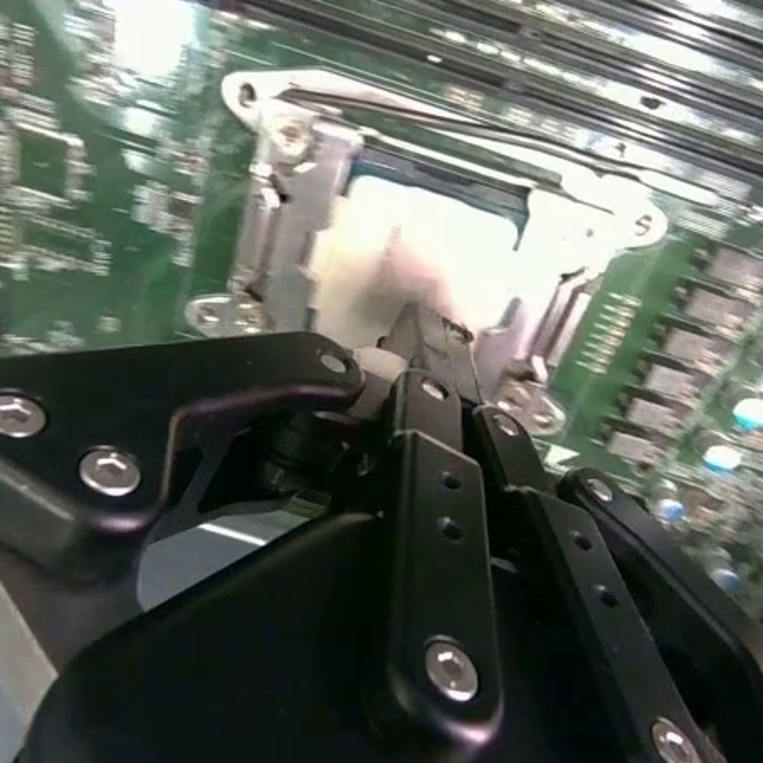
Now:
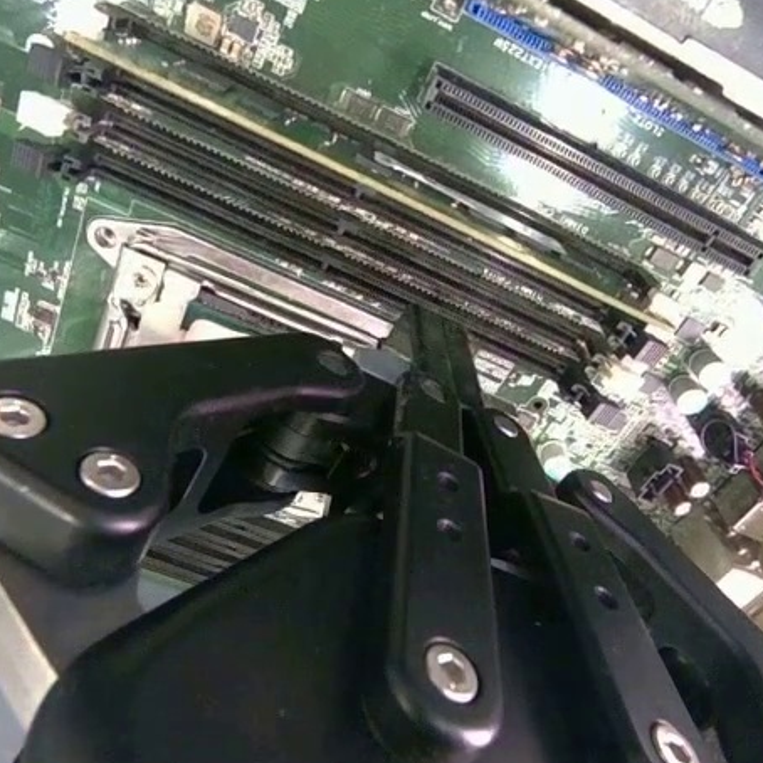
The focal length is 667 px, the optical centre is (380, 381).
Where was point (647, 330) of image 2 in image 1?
out of view
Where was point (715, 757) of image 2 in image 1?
on the gripper
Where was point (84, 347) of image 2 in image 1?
[228, 244]
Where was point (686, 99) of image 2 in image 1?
out of view
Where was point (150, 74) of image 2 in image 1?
out of view
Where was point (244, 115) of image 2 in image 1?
out of view
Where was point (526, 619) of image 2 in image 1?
on the gripper
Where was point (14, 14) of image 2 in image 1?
out of view
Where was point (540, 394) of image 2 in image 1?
out of view
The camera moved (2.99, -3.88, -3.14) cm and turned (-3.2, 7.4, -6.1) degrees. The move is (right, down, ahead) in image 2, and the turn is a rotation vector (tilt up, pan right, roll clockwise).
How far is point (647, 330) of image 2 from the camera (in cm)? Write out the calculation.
In image 1: out of view, so can't triangulate
Estimated depth ≈ 16.7 cm
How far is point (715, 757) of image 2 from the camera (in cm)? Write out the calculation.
In image 1: it moves with the camera, so can't triangulate
Estimated depth ≈ 6.7 cm
